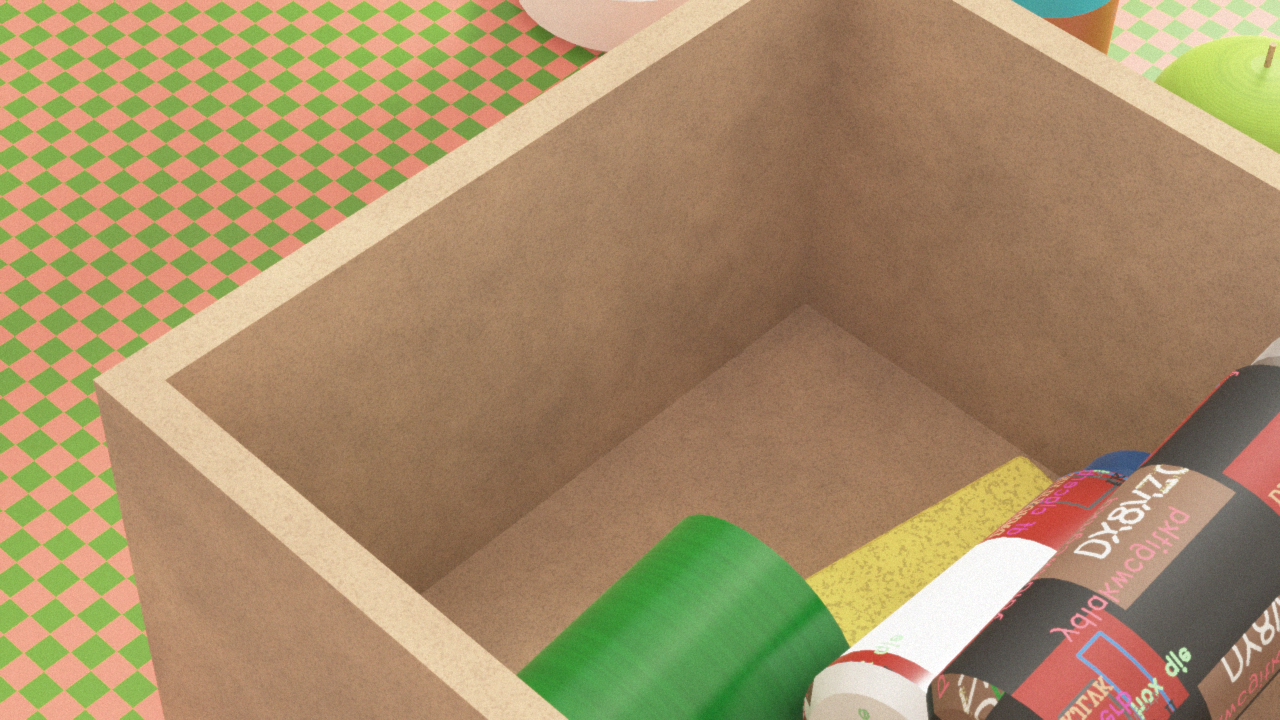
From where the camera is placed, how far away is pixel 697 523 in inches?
26.86

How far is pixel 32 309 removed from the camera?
0.873m

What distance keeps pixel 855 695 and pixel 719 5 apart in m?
0.227

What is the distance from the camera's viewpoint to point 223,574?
62.7 cm

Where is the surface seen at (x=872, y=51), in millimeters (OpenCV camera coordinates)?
(76, -101, 778)

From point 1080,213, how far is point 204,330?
0.282 m

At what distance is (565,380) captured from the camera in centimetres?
77.8

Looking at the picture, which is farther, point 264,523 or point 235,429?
point 235,429

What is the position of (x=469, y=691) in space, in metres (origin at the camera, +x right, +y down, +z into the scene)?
(-0.040, 0.078, 0.556)

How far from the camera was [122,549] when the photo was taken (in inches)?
31.42

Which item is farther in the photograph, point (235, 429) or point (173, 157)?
point (173, 157)

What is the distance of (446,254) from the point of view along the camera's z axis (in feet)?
2.253

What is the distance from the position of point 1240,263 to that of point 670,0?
32.3 centimetres

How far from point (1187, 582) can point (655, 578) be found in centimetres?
15.7

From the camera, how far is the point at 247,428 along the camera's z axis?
660mm

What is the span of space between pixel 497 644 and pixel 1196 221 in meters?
0.259

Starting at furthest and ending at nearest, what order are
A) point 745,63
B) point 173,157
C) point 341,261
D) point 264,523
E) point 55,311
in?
point 173,157 → point 55,311 → point 745,63 → point 341,261 → point 264,523

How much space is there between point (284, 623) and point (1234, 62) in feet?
1.444

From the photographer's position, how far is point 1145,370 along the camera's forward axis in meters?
0.765

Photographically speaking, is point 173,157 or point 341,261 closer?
point 341,261

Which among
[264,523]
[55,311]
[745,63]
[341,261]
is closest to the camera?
[264,523]

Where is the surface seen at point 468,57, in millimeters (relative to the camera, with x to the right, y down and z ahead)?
(-71, -125, 978)

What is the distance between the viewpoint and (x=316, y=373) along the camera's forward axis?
2.200 ft
